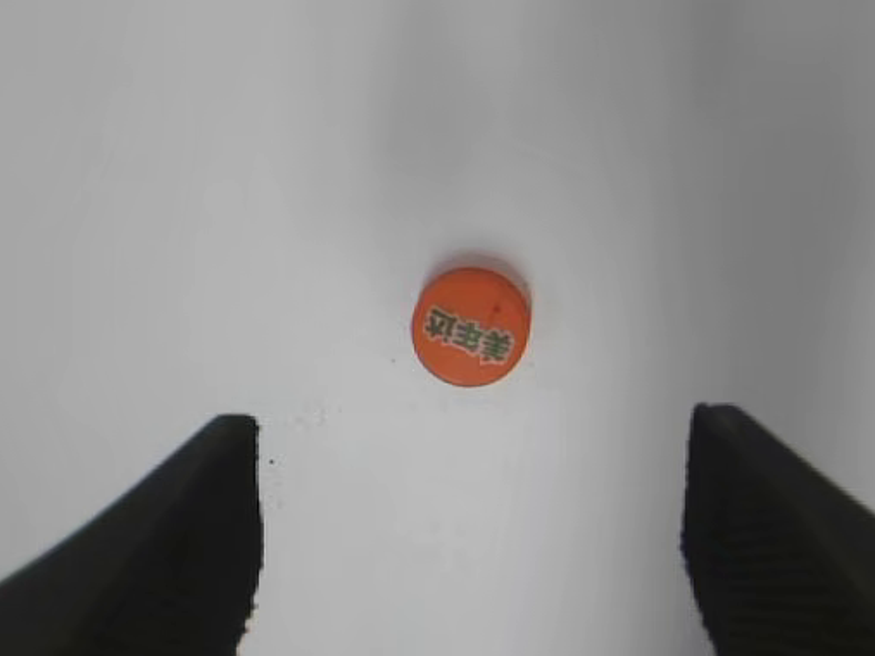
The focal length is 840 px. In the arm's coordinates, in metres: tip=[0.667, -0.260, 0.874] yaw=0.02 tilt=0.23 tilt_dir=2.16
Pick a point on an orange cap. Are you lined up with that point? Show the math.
Orange cap: at (470, 325)
Where the gripper would land: (512, 324)
Error right in the picture ~ -0.009 m
Error up in the picture ~ 0.000 m
Picture right, in the arm's axes = (cos(yaw), sin(yaw)) = (cos(0.02), sin(0.02)) = (1.000, 0.020)
Picture up, in the arm's axes = (-sin(yaw), cos(yaw)) = (-0.020, 1.000)
Move = error right * picture right + error up * picture up = -0.009 * (1.000, 0.020) + 0.000 * (-0.020, 1.000) = (-0.009, 0.000) m
Goal = tip + move = (0.667, -0.260) + (-0.009, 0.000) = (0.658, -0.260) m
Distance to move = sqrt((-0.009)**2 + 0.000**2) = 0.009 m
Lined up (within 0.02 m)? 0.009 < 0.02, so yes
